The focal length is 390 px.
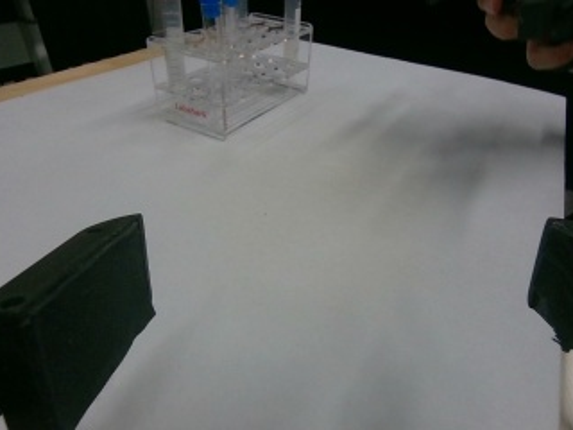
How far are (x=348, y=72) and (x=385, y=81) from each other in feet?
0.179

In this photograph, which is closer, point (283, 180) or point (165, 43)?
point (283, 180)

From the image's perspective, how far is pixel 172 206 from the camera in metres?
0.270

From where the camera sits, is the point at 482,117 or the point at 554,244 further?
the point at 482,117

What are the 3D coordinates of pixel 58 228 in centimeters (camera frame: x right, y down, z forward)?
(-14.2, 0.8, 24.8)

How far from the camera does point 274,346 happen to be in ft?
0.609

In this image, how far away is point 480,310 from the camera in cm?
20.6

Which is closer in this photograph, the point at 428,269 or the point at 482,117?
the point at 428,269

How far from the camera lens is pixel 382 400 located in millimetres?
166

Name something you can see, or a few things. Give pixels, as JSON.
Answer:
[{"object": "clear rack", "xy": [231, 81]}]

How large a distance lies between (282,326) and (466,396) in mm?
90

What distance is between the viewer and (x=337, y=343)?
0.618 ft

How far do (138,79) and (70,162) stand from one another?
0.193m

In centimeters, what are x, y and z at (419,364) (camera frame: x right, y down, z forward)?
(6.3, 7.1, 18.0)

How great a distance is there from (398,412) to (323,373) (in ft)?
0.117

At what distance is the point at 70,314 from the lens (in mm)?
65

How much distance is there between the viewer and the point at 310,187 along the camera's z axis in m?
0.295

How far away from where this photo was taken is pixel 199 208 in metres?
0.270
